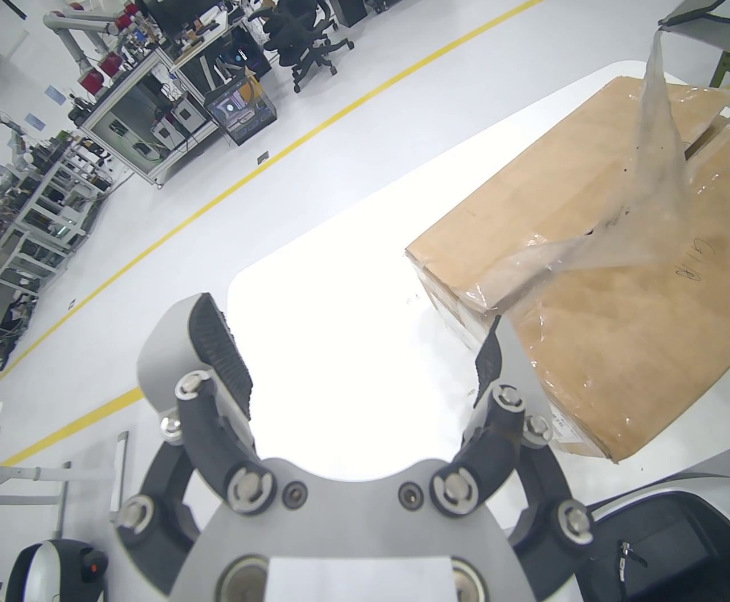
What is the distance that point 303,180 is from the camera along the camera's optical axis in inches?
72.32

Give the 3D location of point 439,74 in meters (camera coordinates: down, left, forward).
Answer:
(-1.523, -0.565, 1.729)

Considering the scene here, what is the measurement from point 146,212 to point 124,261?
649 mm

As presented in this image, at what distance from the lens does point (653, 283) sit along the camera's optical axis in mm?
183

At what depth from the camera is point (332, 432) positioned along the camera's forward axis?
411mm

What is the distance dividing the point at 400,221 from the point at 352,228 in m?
0.102

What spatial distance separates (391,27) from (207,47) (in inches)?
66.28

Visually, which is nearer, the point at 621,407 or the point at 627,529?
the point at 621,407

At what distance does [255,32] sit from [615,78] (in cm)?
437.1

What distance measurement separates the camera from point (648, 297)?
0.181 metres

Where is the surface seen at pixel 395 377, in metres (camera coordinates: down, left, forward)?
(0.109, -0.061, 0.405)

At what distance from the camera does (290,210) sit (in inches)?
69.25

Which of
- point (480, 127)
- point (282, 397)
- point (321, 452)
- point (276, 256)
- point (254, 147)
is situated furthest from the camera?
point (254, 147)

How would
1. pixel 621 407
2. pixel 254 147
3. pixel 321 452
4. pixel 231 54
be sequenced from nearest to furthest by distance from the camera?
1. pixel 621 407
2. pixel 321 452
3. pixel 254 147
4. pixel 231 54

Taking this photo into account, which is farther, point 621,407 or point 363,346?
point 363,346

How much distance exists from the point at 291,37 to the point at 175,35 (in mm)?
1091

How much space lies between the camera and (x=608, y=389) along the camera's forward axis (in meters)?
0.171

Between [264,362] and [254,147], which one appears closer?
[264,362]

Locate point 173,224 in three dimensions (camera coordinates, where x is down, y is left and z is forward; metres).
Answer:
(-0.728, 1.667, 2.435)

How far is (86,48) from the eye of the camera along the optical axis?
101.52 inches

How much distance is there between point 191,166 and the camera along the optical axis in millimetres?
2862

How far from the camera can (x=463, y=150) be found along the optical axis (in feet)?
1.718

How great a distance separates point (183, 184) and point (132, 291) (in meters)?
1.254
